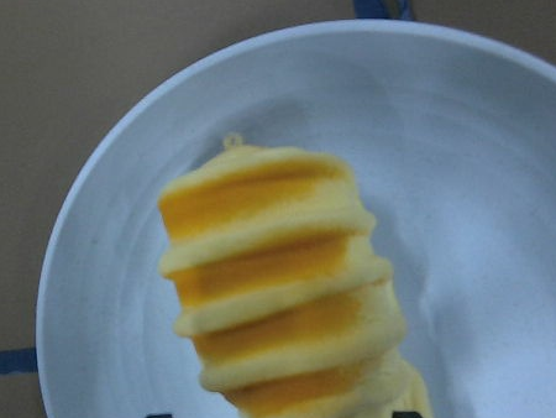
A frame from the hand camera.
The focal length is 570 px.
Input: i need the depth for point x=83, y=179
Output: about 6.9 inches
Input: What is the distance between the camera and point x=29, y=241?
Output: about 8.6 inches
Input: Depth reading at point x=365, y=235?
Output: about 6.1 inches
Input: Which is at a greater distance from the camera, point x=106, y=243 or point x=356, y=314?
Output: point x=106, y=243
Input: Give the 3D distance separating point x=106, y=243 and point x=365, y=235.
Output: about 3.5 inches
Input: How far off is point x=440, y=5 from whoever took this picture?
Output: about 6.8 inches
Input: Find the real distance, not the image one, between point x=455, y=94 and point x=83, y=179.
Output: about 4.5 inches
